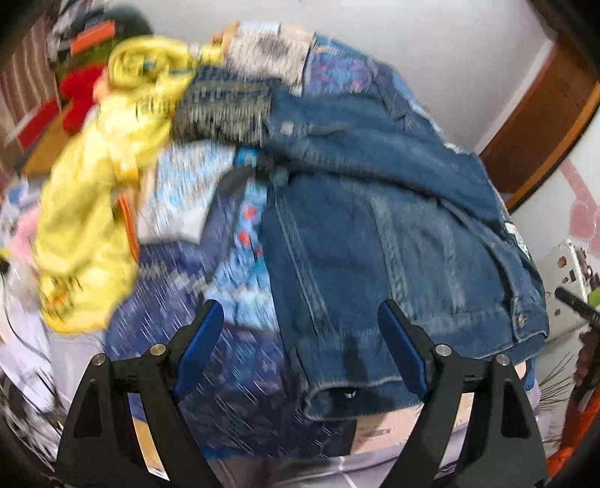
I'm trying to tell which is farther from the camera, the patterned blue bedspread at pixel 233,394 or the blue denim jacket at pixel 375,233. I think the blue denim jacket.
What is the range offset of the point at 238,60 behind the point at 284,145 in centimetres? The point at 238,60 sits 18.1 cm further back.
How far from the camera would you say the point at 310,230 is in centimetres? About 21.4 cm.
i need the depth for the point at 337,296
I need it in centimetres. Roughly 17.2 cm from the viewpoint.
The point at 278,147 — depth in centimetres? 25.2 cm.
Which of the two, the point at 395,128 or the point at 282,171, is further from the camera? The point at 395,128, I'd say.
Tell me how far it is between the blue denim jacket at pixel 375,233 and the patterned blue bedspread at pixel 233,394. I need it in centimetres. 17.5 cm or so.
